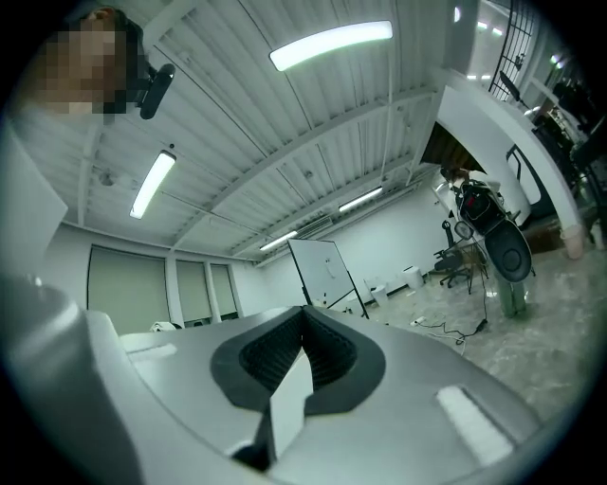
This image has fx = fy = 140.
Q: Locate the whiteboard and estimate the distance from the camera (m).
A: (324, 270), 1.8 m
